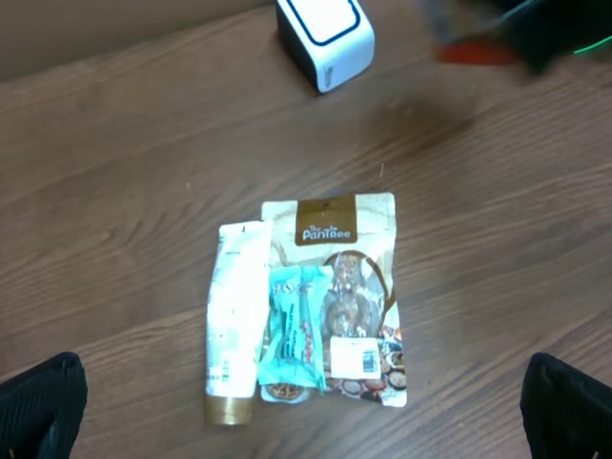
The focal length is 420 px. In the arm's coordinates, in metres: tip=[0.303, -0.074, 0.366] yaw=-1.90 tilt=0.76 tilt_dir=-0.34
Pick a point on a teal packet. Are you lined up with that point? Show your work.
Teal packet: pixel (291, 365)
Spot straight below the gripper: (290, 364)
Error right in the picture ≈ 0.001 m
Error up in the picture ≈ 0.000 m
Picture right, in the arm's axes = (cos(yaw), sin(yaw)) = (cos(-1.90), sin(-1.90)) = (-0.323, -0.946)
Picture up, in the arm's axes = (-sin(yaw), cos(yaw)) = (0.946, -0.323)
Move = error right * picture right + error up * picture up = 0.001 * (-0.323, -0.946) + 0.000 * (0.946, -0.323) = (0.000, -0.001) m
Goal = tip + move = (0.303, -0.074) + (0.000, -0.001) = (0.303, -0.075) m
Distance to move = sqrt(0.000^2 + (-0.001)^2) = 0.001 m
Lined up (within 0.02 m)? 0.001 < 0.02, so yes
